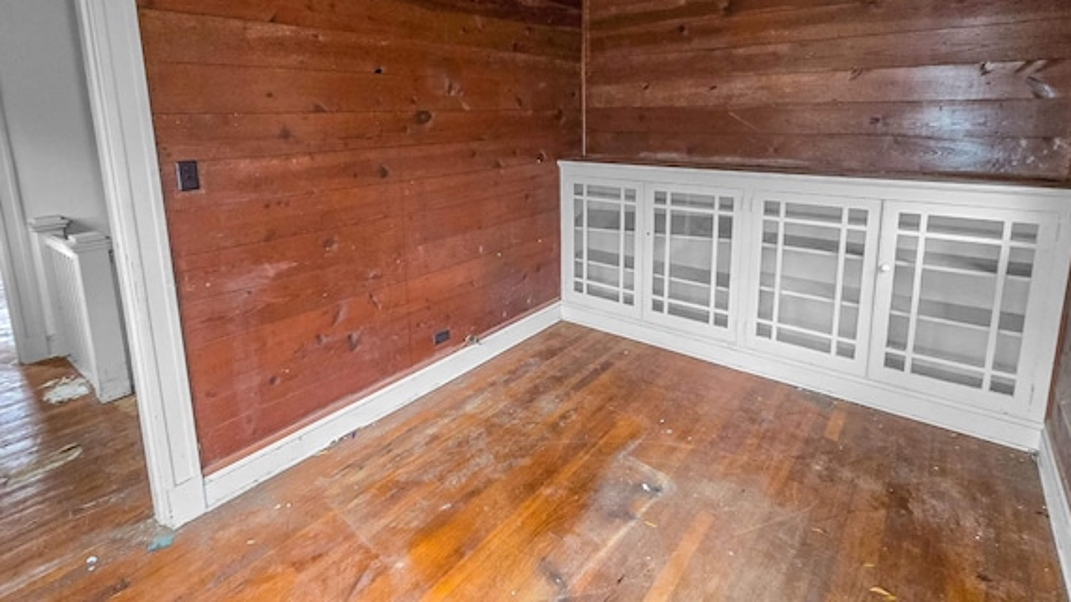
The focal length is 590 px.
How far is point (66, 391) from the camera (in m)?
3.150
